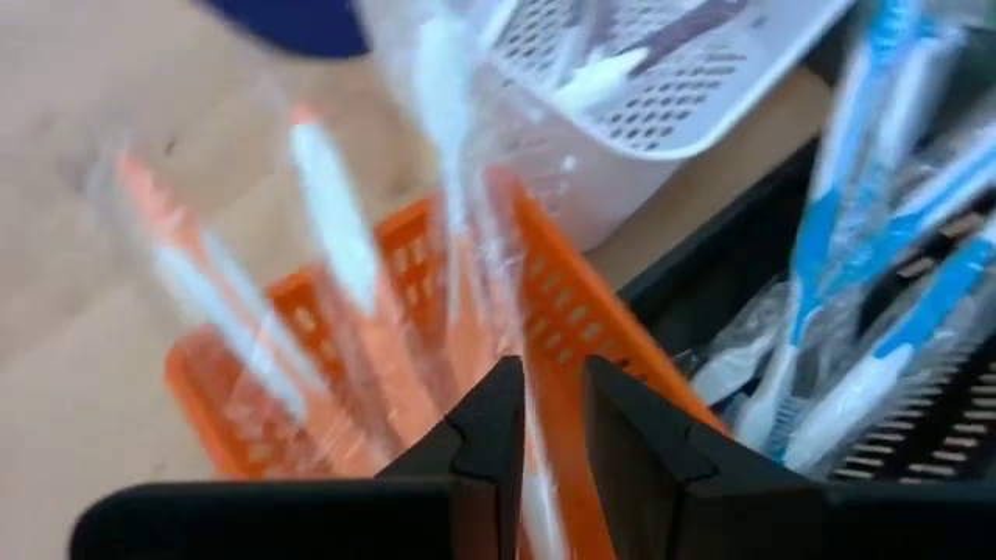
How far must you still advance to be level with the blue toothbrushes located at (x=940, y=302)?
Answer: 2.6 inches
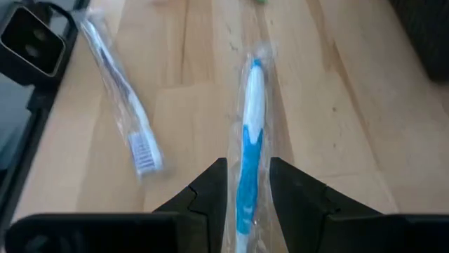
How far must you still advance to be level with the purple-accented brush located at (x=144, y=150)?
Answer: 1.2 inches
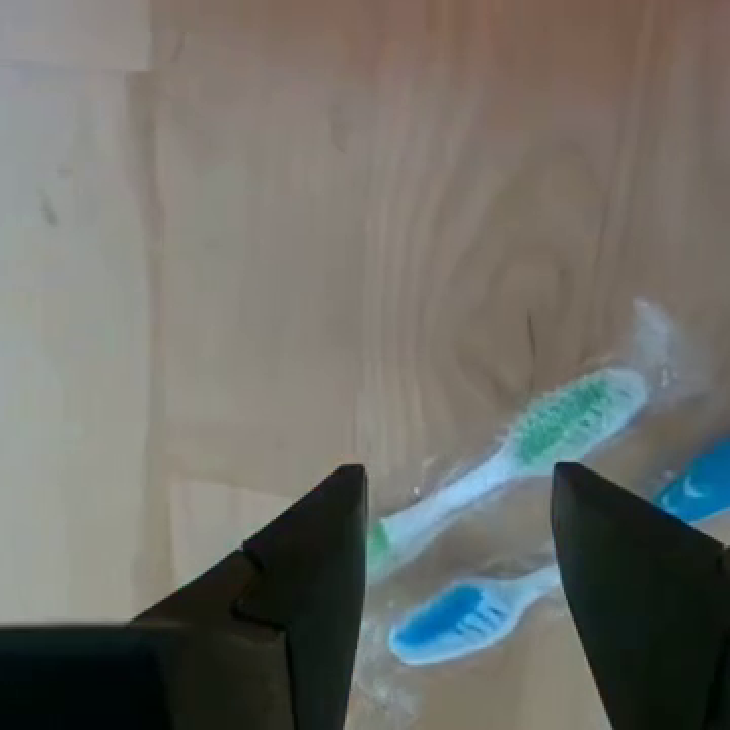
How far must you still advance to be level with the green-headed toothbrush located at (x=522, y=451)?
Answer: 1.2 inches
